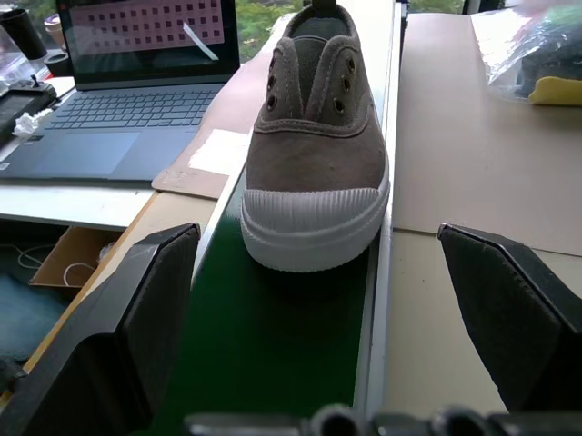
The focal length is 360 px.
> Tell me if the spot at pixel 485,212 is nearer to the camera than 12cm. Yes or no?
No.
